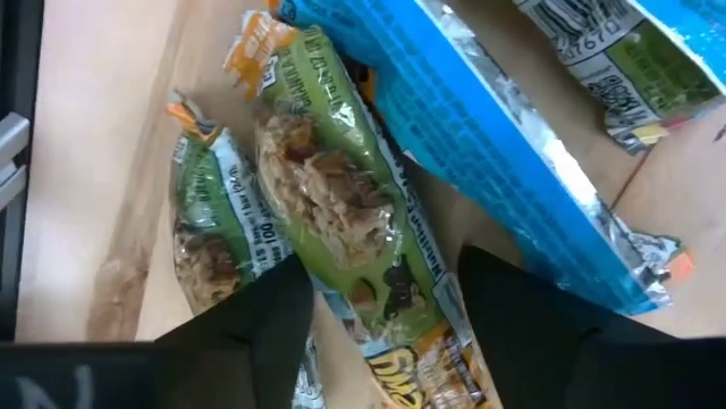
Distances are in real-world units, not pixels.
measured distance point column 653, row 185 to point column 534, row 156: 4.7 cm
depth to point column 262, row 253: 9.6 cm
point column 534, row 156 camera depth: 6.8 cm
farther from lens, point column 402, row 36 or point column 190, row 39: point column 190, row 39
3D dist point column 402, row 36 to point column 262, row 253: 6.2 cm
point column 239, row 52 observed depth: 8.9 cm
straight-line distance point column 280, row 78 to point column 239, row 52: 1.8 cm
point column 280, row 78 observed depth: 8.0 cm
